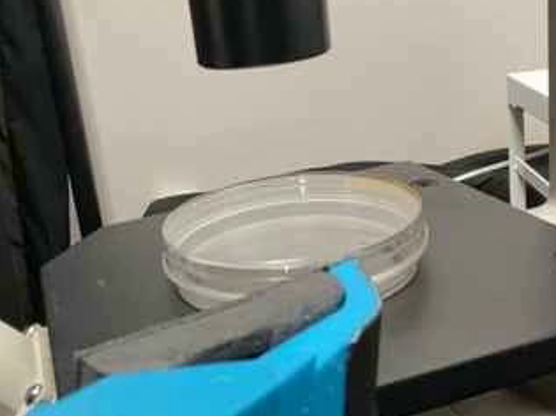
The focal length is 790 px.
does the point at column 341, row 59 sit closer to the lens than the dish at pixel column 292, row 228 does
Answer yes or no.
no
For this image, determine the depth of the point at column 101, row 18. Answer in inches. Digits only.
40.0
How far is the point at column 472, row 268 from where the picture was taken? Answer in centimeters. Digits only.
27.3
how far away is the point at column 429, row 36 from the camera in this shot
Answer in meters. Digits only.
1.049
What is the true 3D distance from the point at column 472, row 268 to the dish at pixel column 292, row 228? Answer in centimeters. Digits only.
6.4
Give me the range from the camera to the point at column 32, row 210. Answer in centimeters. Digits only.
103.3
